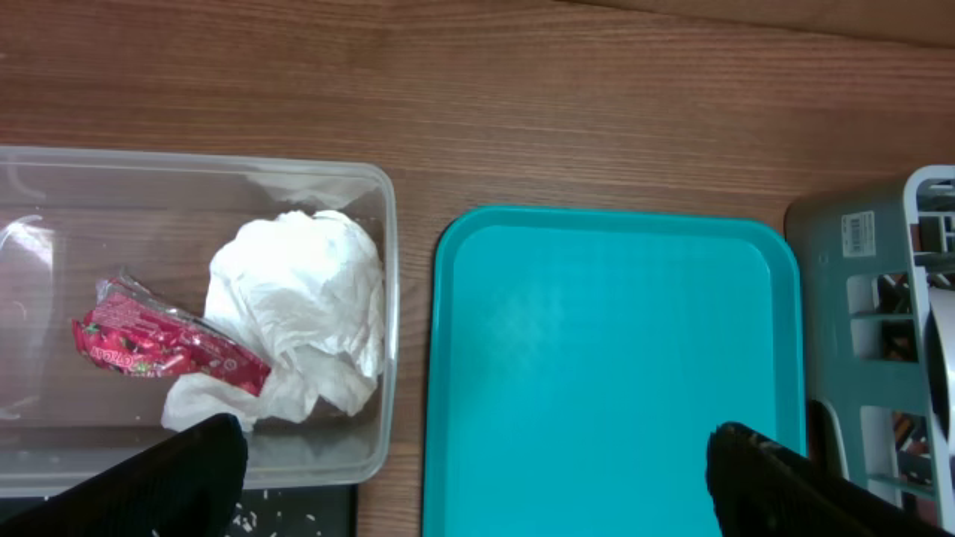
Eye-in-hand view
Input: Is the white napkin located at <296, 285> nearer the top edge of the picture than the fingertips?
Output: Yes.
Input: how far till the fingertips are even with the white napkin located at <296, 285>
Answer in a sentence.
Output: Along the gripper's pointing direction, the white napkin located at <296, 285> lies ahead of the fingertips by 23.6 centimeters.
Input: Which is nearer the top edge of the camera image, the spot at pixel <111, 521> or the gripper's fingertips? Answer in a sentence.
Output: The gripper's fingertips are closer to the top edge than the spot at pixel <111, 521>.
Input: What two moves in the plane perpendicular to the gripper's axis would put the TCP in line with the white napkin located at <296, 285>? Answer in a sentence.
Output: The alignment correction needed for the white napkin located at <296, 285> in the end effector's frame is 13.1 centimeters to the left and 9.0 centimeters down.
